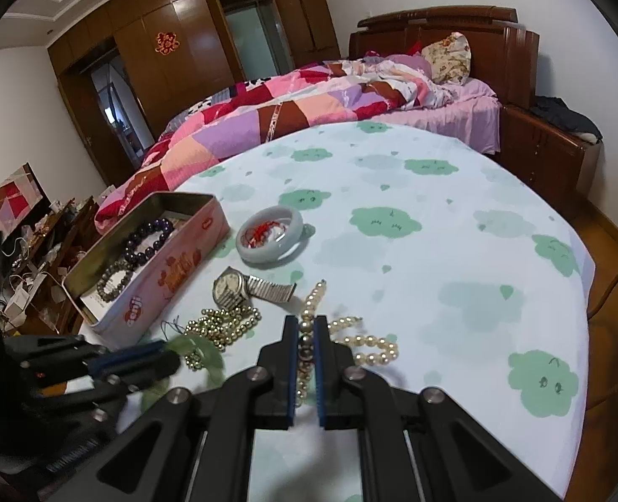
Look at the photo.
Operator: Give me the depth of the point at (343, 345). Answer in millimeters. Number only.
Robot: 97
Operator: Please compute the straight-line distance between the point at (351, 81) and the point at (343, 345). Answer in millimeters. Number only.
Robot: 1294
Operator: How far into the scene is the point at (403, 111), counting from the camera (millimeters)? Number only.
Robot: 929
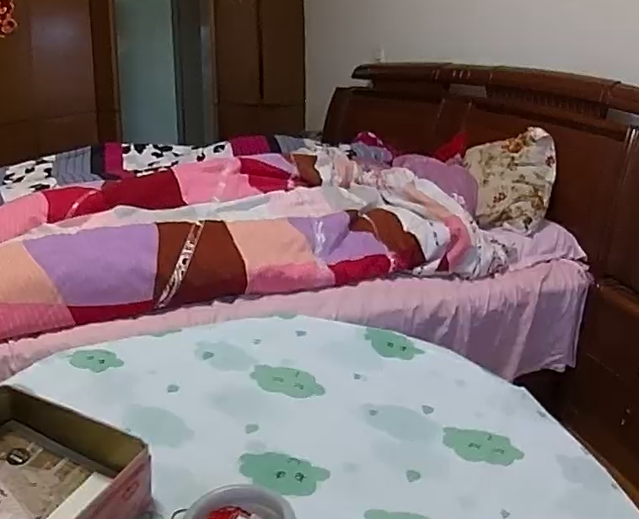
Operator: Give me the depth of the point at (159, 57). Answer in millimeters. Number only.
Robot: 3822
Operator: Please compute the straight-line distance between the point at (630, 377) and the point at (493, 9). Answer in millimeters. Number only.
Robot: 1599
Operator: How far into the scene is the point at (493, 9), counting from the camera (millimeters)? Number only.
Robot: 2030
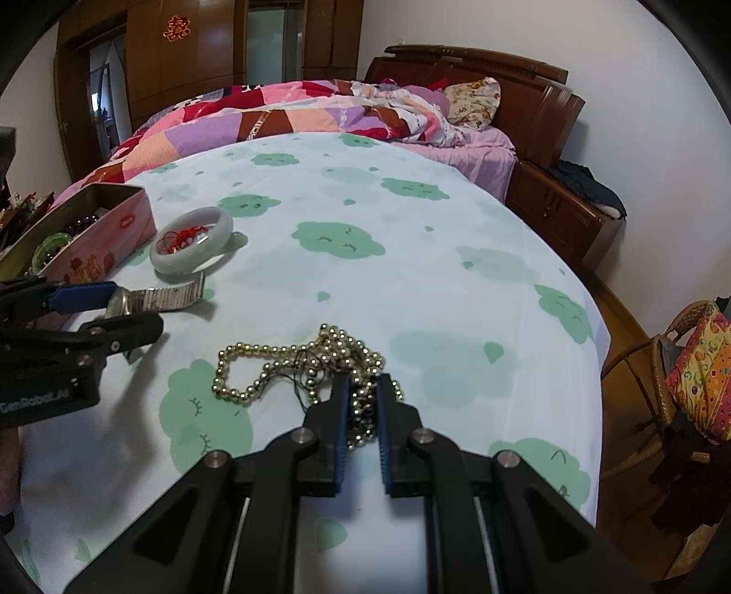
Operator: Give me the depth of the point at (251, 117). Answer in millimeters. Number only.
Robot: 701
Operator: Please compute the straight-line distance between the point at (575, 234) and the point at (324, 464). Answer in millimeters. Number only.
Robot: 1299
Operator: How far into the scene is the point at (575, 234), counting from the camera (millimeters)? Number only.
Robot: 886
